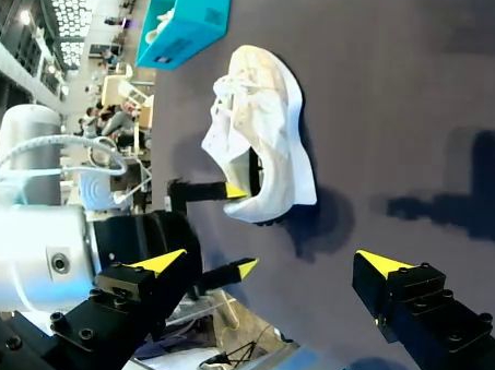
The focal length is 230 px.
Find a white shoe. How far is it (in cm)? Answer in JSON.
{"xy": [255, 110], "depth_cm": 27.8}
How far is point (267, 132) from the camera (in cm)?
27.4
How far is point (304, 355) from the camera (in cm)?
57.4
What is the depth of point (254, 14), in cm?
39.8
